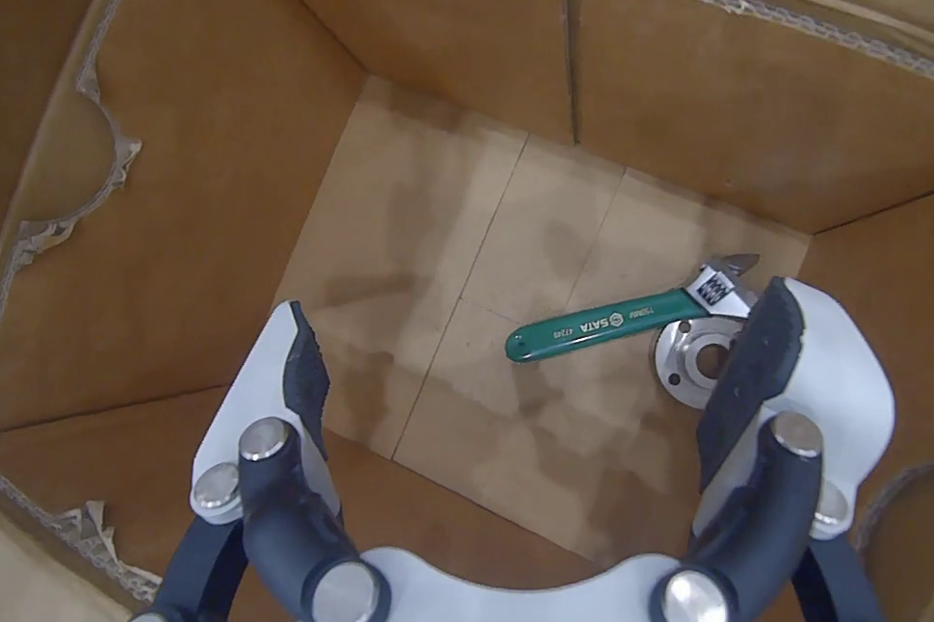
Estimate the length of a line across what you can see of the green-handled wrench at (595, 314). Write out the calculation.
Physical size ~ 12.9 cm
Opposite edges: (512, 332), (740, 285)
Apparent size = sqrt((740 - 512)**2 + (332 - 285)**2) = 233 px
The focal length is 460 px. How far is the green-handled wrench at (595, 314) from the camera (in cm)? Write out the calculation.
Distance = focal length * physical size / apparent size = 460 * 12.9 / 233 = 25.5 cm
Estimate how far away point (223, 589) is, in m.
0.079
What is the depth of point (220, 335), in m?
0.265
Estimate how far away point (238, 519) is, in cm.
8.2
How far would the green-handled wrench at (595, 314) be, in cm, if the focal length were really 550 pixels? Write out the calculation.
Distance = focal length * physical size / apparent size = 550 * 12.9 / 233 = 30.5 cm
